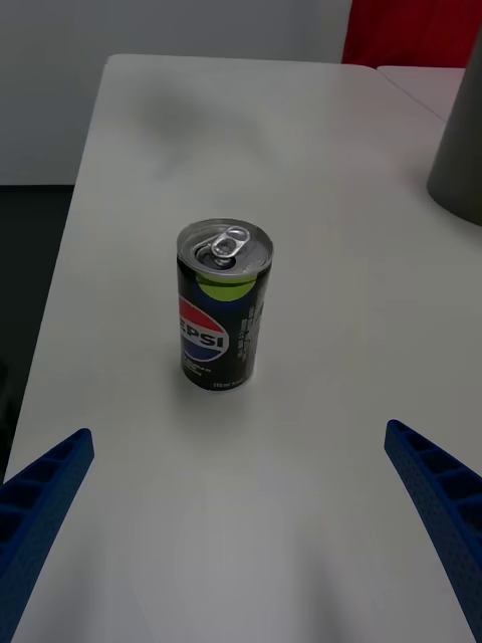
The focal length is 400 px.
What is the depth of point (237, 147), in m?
0.54
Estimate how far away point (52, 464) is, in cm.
12.0
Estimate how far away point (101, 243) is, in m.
0.36
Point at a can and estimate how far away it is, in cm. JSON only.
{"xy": [221, 277], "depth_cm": 19.4}
